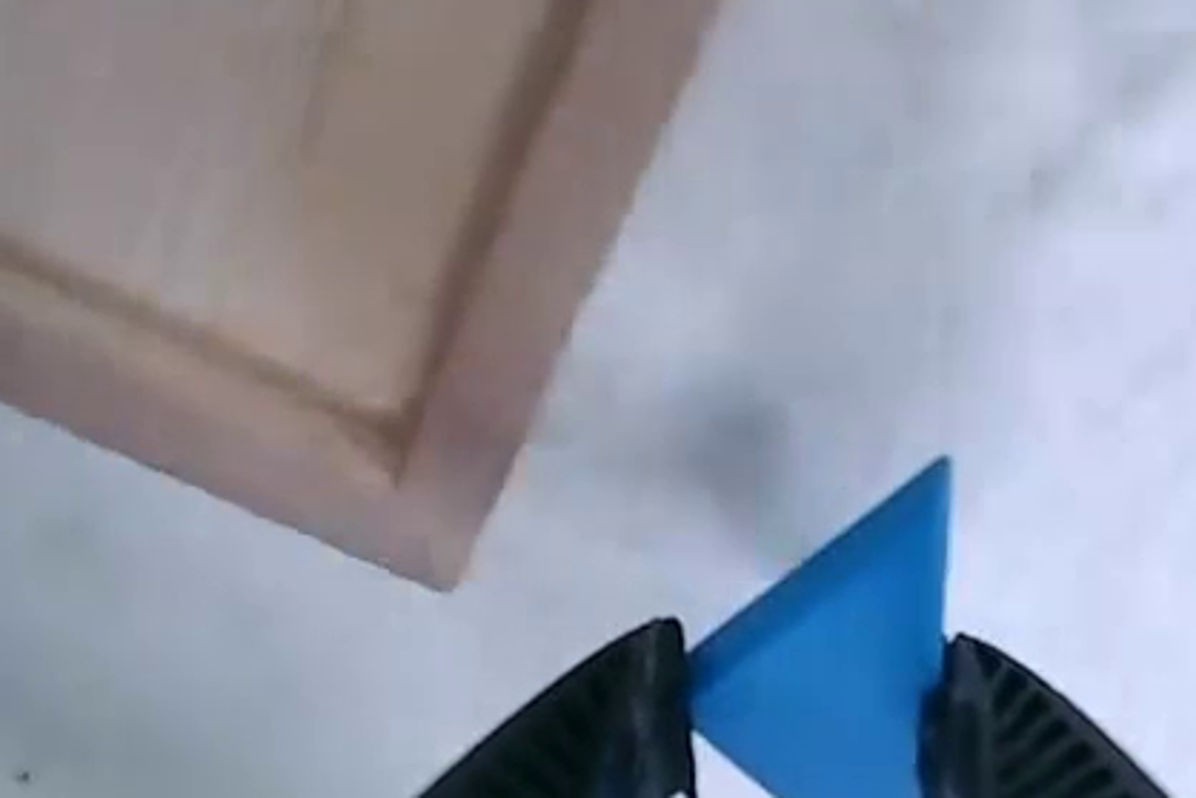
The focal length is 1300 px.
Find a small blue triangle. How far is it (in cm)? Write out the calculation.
Pixel: (816, 682)
Endpoints: (693, 668), (935, 685)
Span in the image = sqrt((935 - 693)**2 + (685 - 668)**2) = 243 px
True span ~ 2.3 cm
Depth = focal length * true span / span in the image = 1300 * 2.3 / 243 = 12.3 cm
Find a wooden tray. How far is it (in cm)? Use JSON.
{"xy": [281, 95], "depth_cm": 12.1}
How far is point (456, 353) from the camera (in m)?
0.129
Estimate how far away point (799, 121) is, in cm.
12.1
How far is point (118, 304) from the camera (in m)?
0.133
